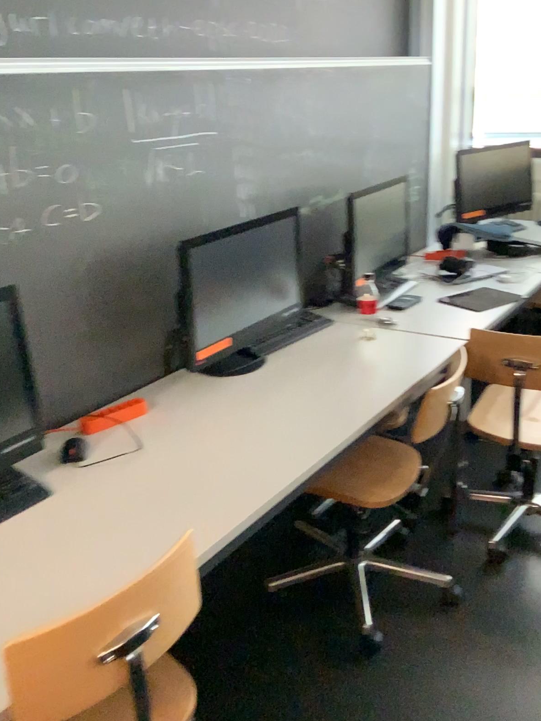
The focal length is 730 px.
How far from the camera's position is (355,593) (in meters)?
2.39

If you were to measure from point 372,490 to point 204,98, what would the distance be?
132 cm

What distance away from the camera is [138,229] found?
212 cm

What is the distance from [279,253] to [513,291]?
119 cm

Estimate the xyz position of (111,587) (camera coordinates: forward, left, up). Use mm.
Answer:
(1340, 290, -411)

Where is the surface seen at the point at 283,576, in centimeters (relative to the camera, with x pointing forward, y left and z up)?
(244, -4, -71)

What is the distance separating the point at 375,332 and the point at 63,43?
1.39 m

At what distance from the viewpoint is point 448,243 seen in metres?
3.47

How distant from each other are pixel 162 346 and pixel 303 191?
0.91 metres

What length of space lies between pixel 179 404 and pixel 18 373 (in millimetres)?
581

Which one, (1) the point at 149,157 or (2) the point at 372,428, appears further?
(2) the point at 372,428

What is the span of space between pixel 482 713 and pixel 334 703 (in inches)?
14.9

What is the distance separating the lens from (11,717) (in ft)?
3.53

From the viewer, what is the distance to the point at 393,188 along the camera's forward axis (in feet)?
9.77

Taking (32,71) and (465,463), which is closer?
(32,71)

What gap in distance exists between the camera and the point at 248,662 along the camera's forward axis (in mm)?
2126

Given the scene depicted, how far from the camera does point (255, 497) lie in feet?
5.24

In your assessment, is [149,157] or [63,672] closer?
[63,672]

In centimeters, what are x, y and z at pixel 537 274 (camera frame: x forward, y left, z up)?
(326, -118, 38)

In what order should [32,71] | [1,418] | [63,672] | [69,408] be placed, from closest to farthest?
[63,672]
[1,418]
[32,71]
[69,408]

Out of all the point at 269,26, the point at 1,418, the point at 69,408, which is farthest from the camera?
the point at 269,26

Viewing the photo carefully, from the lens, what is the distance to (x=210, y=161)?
92.0 inches

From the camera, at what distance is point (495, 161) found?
4.02 meters
